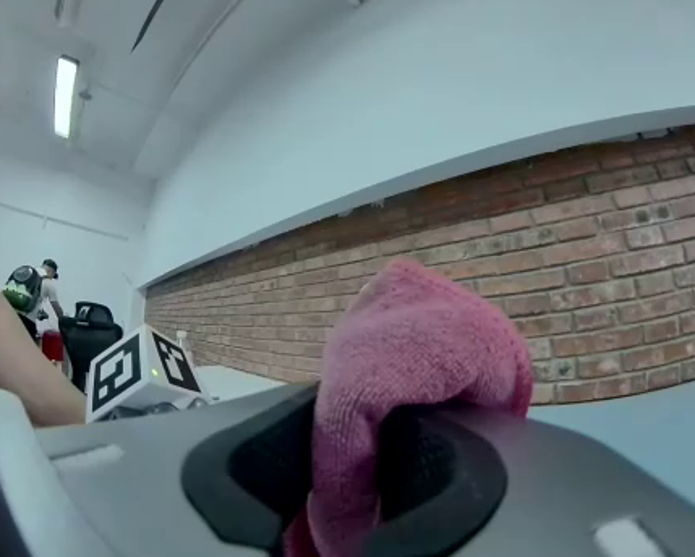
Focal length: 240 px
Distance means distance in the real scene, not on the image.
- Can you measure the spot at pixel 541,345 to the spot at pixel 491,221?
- roughly 36.4 cm
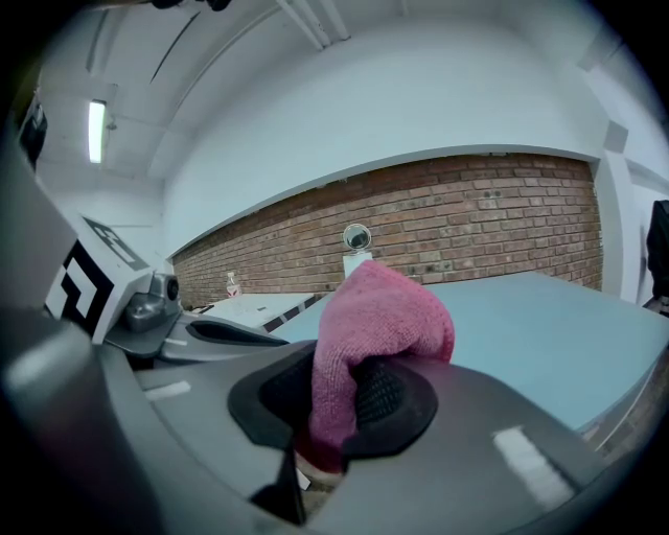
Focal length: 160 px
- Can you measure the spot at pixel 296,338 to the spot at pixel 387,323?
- roughly 44.3 cm
